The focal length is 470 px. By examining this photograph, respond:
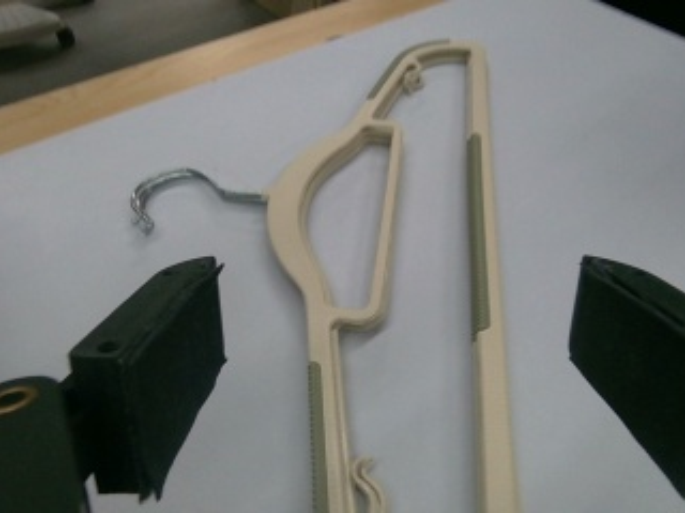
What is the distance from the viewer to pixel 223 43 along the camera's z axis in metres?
0.448

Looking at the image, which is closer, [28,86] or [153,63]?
[153,63]

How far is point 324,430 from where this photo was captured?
19.3cm

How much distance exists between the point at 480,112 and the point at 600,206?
108 millimetres

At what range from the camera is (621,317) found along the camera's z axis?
8.1cm

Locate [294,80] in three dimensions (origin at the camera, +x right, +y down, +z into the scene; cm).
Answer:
(-3.8, -14.1, 37.1)

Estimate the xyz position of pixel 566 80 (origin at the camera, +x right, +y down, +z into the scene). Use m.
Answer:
(0.184, -0.146, 0.378)

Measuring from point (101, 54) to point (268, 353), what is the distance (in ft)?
5.606

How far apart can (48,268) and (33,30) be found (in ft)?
5.422

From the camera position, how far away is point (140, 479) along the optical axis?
0.221 ft

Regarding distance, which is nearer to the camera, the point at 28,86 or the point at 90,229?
the point at 90,229

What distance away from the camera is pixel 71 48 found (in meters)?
1.584

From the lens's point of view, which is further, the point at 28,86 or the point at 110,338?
the point at 28,86

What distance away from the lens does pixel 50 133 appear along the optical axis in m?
0.358

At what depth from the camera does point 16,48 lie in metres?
1.579

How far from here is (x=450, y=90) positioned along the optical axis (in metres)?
0.366

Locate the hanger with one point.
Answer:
[478,214]

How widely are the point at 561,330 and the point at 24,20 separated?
1.853 meters
